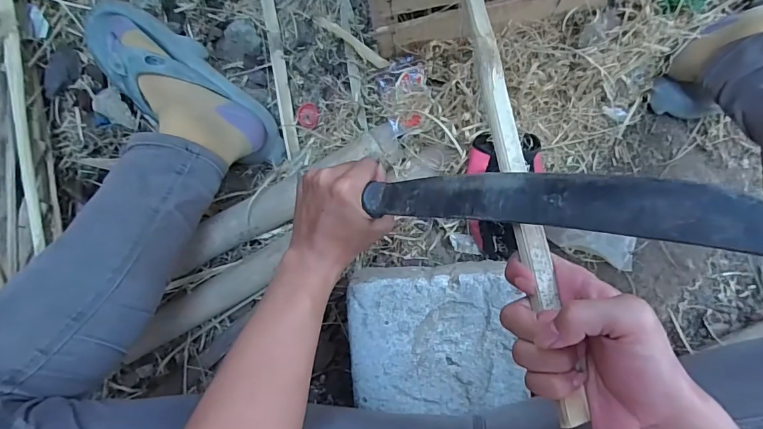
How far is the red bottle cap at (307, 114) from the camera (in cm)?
62.4
